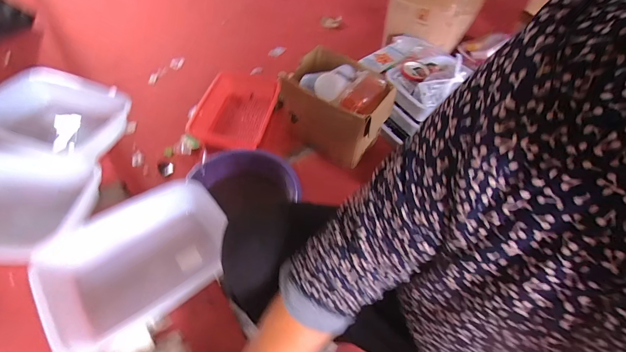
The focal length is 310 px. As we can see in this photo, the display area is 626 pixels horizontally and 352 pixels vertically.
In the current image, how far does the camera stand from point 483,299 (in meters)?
0.203

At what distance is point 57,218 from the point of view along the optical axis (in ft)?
2.112

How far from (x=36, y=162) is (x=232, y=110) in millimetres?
655

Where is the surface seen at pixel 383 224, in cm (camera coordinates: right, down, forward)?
(5.5, 3.8, 24.0)

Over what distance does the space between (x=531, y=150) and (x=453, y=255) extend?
0.088 m

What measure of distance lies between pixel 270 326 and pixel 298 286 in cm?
5.6

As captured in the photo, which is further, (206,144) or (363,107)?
(206,144)

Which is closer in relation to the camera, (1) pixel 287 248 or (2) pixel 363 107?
(1) pixel 287 248

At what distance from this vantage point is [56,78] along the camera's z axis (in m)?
0.750

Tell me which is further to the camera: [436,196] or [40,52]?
[40,52]

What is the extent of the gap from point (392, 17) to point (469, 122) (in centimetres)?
128.8

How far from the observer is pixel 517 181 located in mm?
168

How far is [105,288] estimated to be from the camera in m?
0.538

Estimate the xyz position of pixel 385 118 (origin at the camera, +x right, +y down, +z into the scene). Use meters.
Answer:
(0.230, -0.184, 0.977)

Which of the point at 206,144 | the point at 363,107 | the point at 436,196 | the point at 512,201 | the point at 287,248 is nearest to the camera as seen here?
the point at 512,201

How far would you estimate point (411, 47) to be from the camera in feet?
3.982

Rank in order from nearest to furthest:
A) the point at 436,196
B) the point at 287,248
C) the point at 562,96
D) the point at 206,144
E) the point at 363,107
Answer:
the point at 562,96 < the point at 436,196 < the point at 287,248 < the point at 363,107 < the point at 206,144

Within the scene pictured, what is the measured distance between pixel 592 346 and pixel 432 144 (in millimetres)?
136

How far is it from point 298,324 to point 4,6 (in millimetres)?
1247

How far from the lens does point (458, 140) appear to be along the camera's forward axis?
18.5cm

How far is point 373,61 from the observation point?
3.787ft

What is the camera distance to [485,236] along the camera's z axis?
0.617ft

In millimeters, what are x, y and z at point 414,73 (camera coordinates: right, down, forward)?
(311, -315, 945)
